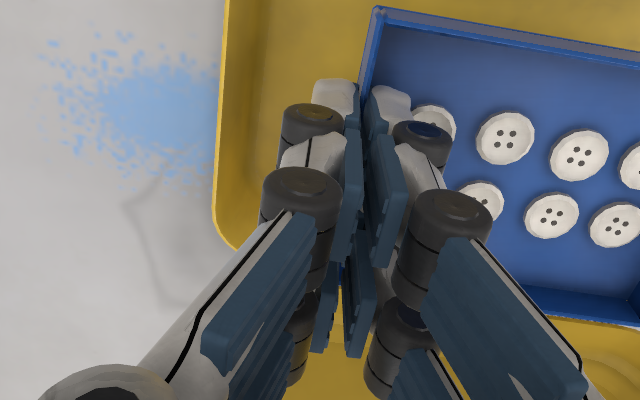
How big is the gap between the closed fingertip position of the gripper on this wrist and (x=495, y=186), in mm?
55

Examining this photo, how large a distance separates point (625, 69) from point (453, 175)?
0.058 meters

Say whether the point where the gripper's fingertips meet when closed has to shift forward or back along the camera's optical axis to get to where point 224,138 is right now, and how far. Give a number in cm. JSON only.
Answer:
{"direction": "forward", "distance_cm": 4.7}

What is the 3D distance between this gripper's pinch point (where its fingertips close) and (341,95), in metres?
0.025

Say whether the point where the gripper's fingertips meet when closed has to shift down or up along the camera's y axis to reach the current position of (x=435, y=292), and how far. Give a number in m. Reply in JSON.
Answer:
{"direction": "down", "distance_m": 0.022}

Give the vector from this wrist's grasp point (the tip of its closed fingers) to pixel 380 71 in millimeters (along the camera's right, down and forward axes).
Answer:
(10, -33, 6)

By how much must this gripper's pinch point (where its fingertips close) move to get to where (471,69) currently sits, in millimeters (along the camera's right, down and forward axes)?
(37, -34, 5)

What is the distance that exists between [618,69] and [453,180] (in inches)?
2.27

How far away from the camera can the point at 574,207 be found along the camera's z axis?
17.3cm

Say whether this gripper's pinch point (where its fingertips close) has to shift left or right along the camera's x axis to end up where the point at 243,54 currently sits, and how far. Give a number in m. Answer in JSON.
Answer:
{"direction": "left", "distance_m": 0.037}

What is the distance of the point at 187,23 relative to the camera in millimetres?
212

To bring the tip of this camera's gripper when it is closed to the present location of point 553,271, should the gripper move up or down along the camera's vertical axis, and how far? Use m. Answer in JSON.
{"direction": "down", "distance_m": 0.032}

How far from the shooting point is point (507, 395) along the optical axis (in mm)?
74

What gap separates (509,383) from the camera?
0.074 meters

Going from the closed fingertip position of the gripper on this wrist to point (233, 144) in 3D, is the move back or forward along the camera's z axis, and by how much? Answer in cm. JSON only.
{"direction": "forward", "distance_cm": 6.2}

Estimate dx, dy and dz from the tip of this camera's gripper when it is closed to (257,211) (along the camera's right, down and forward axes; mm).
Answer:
(-37, 10, 90)

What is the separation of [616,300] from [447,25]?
128 millimetres

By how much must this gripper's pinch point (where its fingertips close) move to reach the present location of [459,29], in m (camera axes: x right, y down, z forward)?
(0.028, -0.039, -0.013)

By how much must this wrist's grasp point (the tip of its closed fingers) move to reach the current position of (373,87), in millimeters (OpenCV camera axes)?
(7, -27, 0)

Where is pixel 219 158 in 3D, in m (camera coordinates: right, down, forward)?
(-0.038, -0.016, 0.196)
